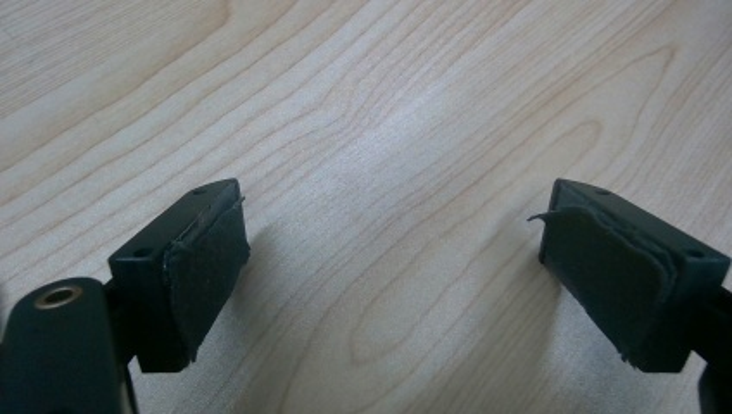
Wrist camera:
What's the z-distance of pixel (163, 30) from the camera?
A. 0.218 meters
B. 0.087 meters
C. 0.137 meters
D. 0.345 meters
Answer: C.
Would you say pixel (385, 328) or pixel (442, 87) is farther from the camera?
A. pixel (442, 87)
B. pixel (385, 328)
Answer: A.
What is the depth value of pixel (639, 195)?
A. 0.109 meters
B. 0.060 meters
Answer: A.
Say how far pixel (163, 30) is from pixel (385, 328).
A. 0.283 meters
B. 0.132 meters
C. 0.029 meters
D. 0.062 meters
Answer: B.
